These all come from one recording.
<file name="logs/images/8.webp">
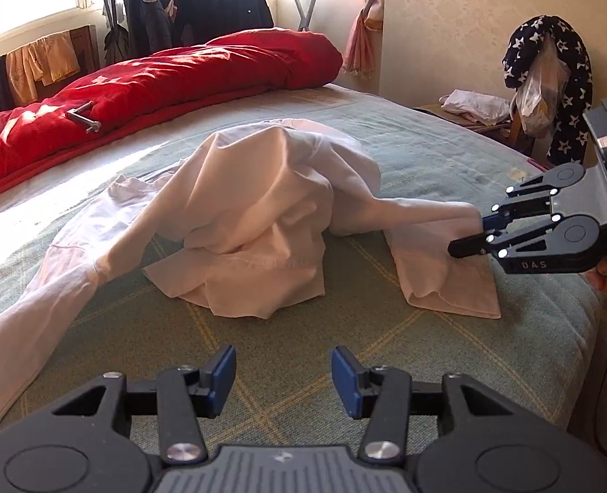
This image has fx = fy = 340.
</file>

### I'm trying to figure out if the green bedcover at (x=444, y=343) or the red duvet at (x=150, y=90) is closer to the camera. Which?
green bedcover

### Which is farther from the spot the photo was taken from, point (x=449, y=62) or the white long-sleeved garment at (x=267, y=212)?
point (x=449, y=62)

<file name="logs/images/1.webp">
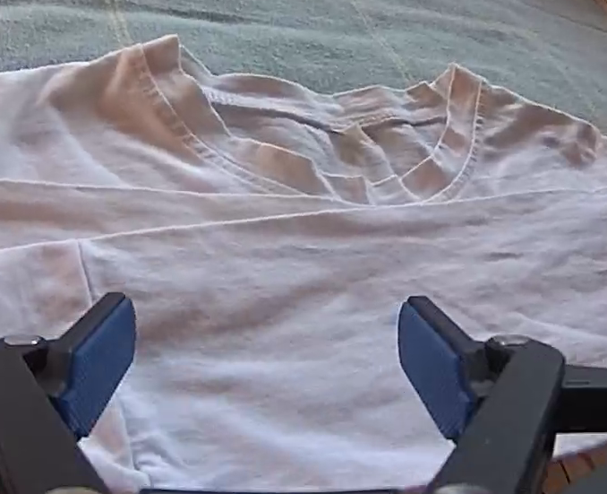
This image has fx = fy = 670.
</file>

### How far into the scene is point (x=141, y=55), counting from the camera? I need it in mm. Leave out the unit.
266

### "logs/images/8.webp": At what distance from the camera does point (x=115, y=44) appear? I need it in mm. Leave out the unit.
1382

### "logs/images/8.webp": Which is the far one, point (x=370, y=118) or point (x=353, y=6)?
point (x=353, y=6)

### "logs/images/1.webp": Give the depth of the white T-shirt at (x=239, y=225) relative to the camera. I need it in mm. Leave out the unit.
242

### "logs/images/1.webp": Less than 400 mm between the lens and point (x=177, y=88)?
Yes

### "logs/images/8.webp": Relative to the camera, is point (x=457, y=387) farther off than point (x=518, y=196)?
No

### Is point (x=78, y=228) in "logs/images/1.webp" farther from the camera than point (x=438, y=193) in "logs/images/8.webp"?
No

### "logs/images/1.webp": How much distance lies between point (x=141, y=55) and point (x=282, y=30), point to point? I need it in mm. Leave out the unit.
104

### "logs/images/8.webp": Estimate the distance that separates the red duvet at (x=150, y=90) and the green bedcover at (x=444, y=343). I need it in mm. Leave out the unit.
734

